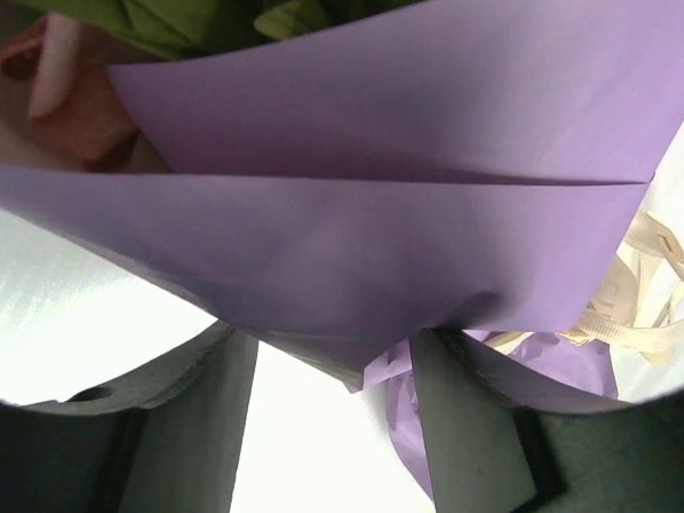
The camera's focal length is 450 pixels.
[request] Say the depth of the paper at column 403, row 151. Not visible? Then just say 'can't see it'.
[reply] approx. 8.9 centimeters
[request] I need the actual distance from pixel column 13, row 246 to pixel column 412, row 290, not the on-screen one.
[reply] approx. 10.9 centimeters
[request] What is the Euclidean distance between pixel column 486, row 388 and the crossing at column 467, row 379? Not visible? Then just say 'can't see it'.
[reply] can't see it
